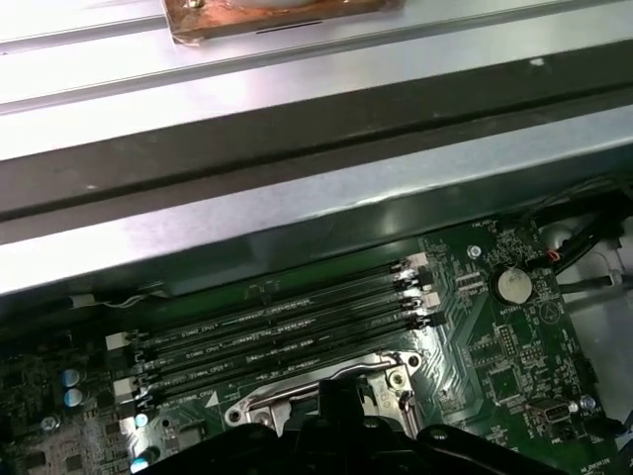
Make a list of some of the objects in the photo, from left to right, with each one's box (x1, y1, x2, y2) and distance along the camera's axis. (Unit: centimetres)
- green computer motherboard: [0, 220, 617, 475]; 17.2 cm
- copper heat sink: [164, 0, 405, 44]; 24.4 cm

